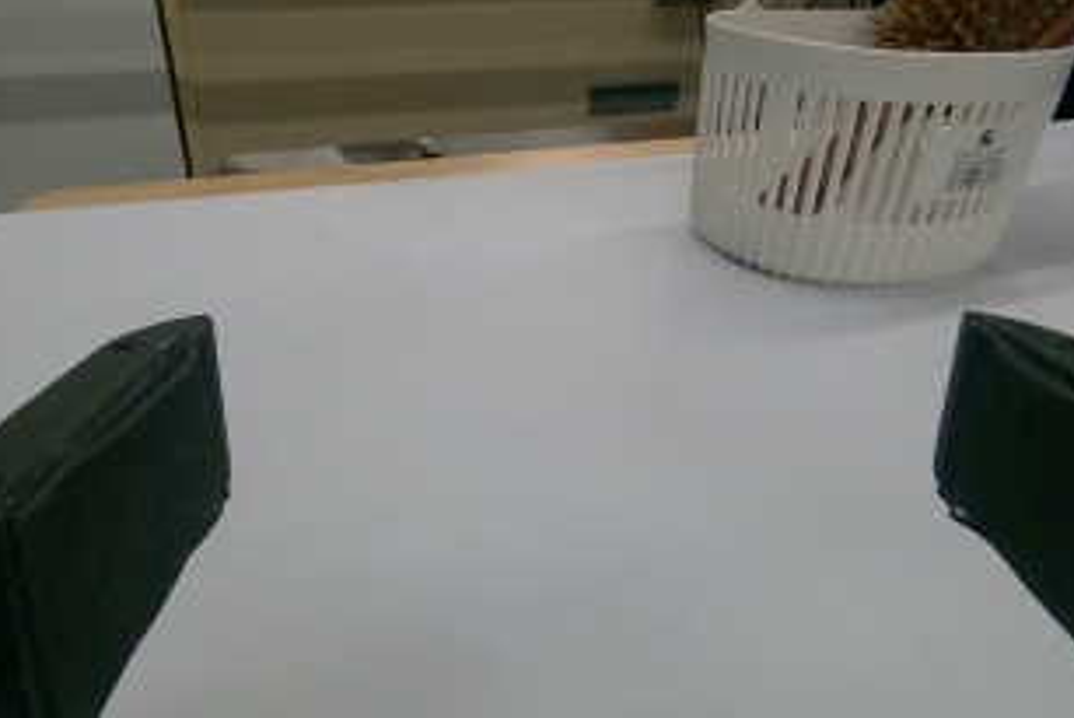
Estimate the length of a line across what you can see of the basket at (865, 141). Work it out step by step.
Physical span ≈ 14.5 cm
Opposite edges: (707, 35), (1026, 168)
Apparent span = √((1026 − 707)² + (168 − 35)²) = 346 px
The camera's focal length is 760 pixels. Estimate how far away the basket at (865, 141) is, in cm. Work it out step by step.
Depth = focal length × physical span / apparent span = 760 × 14.5 / 346 = 31.8 cm
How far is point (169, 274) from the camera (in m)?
0.334
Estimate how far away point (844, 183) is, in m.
0.309
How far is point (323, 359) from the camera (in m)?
0.279
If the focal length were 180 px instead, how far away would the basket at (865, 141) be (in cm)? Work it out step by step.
Depth = focal length × physical span / apparent span = 180 × 14.5 / 346 = 7.5 cm
